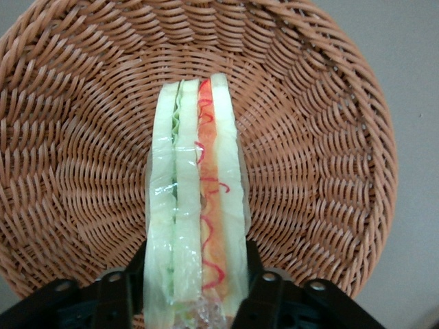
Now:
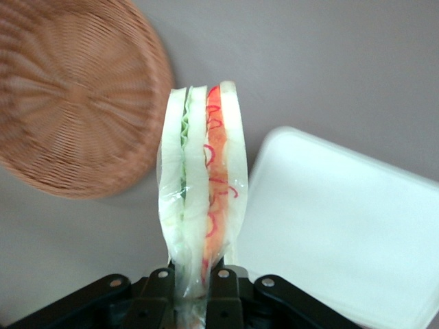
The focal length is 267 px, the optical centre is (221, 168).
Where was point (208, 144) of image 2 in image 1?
moved
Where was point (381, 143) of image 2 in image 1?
out of view
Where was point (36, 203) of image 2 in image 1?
hidden
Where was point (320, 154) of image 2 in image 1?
out of view
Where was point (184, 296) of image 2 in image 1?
moved
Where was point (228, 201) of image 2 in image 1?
moved
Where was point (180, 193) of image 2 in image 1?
moved
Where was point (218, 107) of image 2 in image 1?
moved
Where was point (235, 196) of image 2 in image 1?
moved
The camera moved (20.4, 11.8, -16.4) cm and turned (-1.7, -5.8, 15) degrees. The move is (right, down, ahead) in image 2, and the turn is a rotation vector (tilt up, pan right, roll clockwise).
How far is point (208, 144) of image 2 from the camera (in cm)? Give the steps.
Match in image 1: it moved, so can't triangulate
Depth by eye ≈ 14.8 cm
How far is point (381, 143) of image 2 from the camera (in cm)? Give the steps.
Match in image 1: out of view, so can't triangulate
Depth by eye ≈ 39.4 cm
